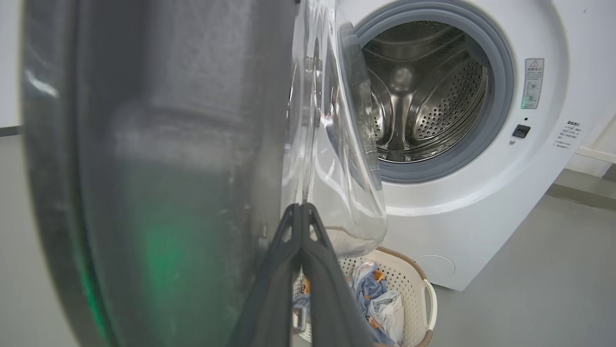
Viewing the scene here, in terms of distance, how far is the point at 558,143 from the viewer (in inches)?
14.25

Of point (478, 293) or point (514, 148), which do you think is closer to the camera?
point (514, 148)

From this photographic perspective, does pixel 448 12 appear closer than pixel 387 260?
Yes

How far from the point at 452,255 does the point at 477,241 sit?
0.066 metres

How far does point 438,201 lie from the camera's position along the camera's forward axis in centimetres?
49.4

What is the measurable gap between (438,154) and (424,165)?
0.109ft

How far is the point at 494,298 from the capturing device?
60.5cm

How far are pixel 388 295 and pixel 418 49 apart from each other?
23.68 inches

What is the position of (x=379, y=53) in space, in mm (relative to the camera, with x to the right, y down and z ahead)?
(199, -320, 645)

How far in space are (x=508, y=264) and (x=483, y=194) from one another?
0.454 meters

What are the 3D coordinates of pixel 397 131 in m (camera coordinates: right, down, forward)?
(0.287, -0.120, 0.755)

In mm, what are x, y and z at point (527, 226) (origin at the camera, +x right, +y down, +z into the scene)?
(836, 214, 865)

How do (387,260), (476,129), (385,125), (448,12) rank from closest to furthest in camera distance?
(448,12) < (476,129) < (387,260) < (385,125)

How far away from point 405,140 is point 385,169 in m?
0.319

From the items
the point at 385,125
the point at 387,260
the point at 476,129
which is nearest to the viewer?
the point at 476,129

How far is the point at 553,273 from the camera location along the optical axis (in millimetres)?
691

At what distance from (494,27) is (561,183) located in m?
1.208

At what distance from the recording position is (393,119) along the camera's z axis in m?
0.740

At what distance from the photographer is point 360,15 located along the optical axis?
1.206 ft

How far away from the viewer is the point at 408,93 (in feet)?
2.259

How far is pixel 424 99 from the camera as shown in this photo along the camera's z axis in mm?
682

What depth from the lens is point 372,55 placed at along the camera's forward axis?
655 millimetres

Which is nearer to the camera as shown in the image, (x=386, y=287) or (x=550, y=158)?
(x=550, y=158)
